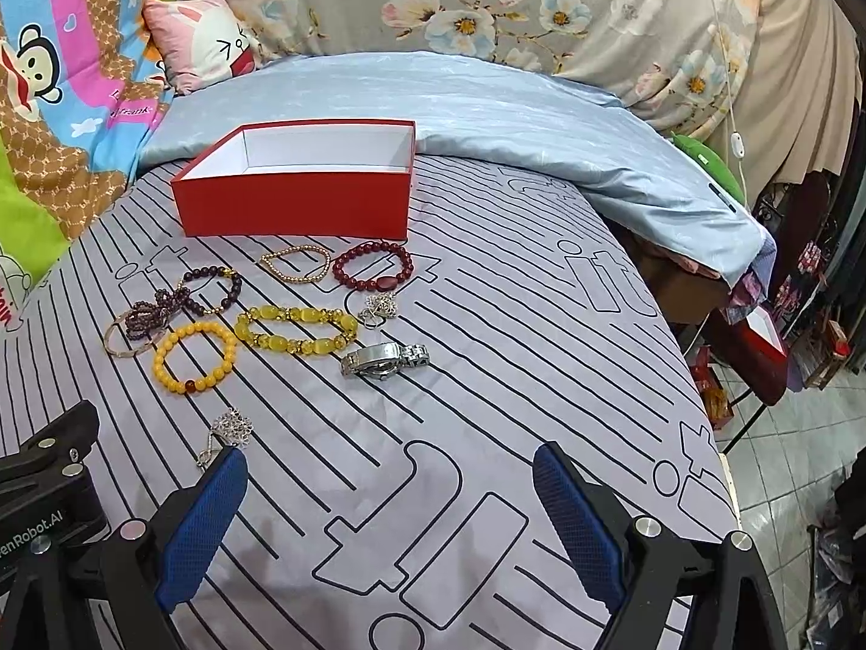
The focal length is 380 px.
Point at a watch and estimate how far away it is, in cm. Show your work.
Location: (383, 360)
Opposite edges: (341, 369), (426, 350)
Size in the image = sqrt((426 - 341)^2 + (369 - 350)^2) = 87 px
Real size ≈ 5.5 cm
Depth = focal length * real size / size in the image = 380 * 5.5 / 87 = 24.0 cm
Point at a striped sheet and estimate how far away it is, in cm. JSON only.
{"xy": [511, 365], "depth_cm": 24.4}
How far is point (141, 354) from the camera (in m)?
0.241
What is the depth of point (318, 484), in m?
0.189
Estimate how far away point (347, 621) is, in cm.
14.1
